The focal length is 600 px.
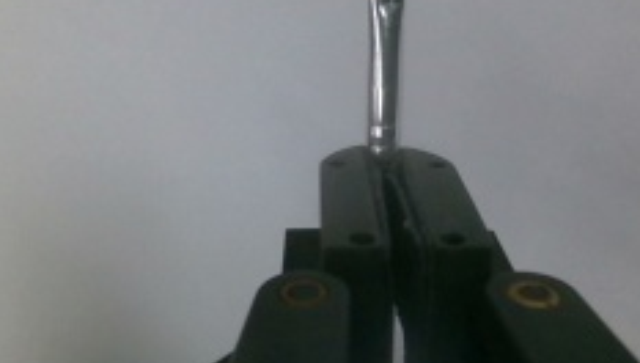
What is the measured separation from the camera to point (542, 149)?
16.4cm

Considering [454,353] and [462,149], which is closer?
[454,353]

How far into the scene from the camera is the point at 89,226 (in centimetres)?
18.8

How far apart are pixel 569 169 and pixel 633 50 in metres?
0.038

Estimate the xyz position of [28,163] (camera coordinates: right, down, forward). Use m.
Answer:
(-0.096, -0.006, 0.196)

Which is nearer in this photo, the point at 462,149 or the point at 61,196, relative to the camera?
the point at 462,149

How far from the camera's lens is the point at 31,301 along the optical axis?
0.187 meters

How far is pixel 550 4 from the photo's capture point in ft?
0.559

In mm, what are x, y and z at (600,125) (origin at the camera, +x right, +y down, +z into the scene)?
(77, -16, 162)

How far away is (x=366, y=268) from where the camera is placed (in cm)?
7.9

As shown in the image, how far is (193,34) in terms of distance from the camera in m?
0.192

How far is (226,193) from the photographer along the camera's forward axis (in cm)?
18.1

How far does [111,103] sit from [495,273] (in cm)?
15.2

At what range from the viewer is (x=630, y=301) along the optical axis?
0.153m

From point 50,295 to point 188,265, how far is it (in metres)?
0.046

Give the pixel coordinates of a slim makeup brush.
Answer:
(383, 50)

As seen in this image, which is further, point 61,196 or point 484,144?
point 61,196

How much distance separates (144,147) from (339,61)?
0.067 m
